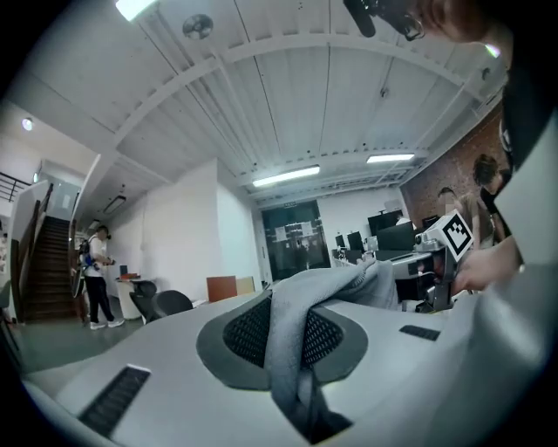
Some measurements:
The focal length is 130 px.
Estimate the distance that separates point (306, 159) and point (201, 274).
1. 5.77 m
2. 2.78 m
2. 2.78 m
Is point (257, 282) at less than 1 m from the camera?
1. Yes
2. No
2. No
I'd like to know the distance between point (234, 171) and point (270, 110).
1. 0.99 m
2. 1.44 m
2. 1.44 m
